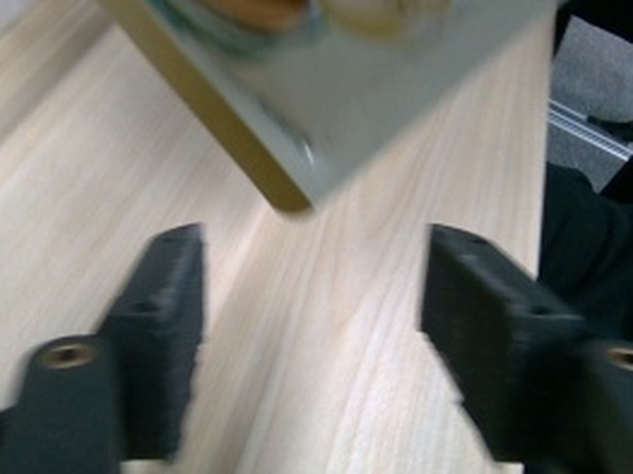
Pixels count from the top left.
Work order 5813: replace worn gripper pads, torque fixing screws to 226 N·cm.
Query: distance from camera to the point located at (302, 78)? I need it in m.
Result: I'd estimate 0.109 m.
Query: With the surface at (285, 338) as zero, what's the depth of the surface at (588, 56)? I need it in m.
Result: Roughly 1.525 m.
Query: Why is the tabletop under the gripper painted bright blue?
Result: It isn't blue; it's a pale wood-grain surface.
Query: So how far away from us is the surface at (302, 256) in this picture? I need it in m.
Result: The surface at (302, 256) sits about 0.182 m away.
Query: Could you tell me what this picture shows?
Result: A blurry close-up of two dark gripper fingers open above a pale wood-grain surface, with the corner of a light-coloured, box-like object with printed pictures at the top and some dark fabric at the right.
Query: what depth is the surface at (480, 455) at
I need it in m.
Result: 0.166 m, roughly.
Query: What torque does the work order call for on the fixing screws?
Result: 226 N·cm
